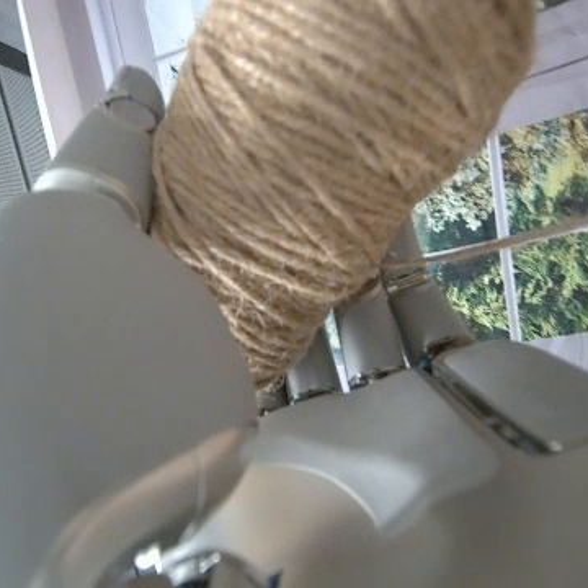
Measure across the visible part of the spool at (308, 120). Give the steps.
Actual size ≈ 5.4 cm
Edge pixels: (197, 29), (413, 207)
Size in the image = √((413 - 197)² + (207 - 29)²) = 280 px
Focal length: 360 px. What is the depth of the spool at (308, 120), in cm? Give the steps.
Depth = focal length × actual size / size in the image = 360 × 5.4 / 280 = 6.9 cm
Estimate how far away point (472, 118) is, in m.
0.07
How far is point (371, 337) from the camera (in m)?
0.10
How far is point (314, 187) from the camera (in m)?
0.07
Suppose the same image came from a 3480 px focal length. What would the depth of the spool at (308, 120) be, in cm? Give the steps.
Depth = focal length × actual size / size in the image = 3480 × 5.4 / 280 = 67.1 cm
